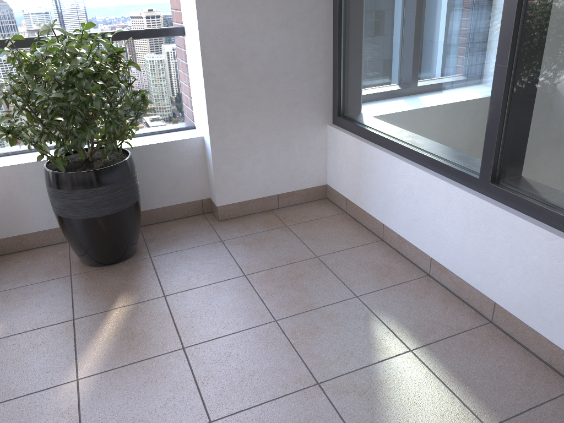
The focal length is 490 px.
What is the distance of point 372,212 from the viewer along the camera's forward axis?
2.74 meters

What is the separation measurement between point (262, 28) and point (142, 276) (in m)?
1.46

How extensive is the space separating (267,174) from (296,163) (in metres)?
0.20

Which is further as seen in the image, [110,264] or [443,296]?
[110,264]

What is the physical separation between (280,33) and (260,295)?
4.74 feet

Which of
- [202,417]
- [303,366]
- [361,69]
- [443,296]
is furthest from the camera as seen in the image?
[361,69]

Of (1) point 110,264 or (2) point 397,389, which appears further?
(1) point 110,264

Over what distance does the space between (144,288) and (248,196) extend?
0.92 metres

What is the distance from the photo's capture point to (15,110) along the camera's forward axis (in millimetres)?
2186

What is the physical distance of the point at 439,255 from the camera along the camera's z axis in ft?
7.42

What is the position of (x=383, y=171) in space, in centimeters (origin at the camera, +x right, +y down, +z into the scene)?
(53, -21, 255)

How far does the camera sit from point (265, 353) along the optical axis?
1.91 metres

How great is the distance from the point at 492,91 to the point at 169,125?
1.89 meters

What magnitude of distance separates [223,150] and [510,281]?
5.47ft

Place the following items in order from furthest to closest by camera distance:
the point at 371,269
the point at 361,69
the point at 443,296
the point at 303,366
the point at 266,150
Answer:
the point at 266,150 > the point at 361,69 > the point at 371,269 > the point at 443,296 > the point at 303,366

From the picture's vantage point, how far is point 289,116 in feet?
9.55

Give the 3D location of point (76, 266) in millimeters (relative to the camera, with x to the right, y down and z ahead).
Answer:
(-1079, 288, 2569)

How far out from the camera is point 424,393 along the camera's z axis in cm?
169

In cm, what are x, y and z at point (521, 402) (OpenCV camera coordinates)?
(80, 64, 164)

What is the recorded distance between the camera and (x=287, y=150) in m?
2.99

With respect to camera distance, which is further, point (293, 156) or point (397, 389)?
point (293, 156)

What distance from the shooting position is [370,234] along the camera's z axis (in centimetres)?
276

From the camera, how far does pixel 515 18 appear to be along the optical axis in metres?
1.67
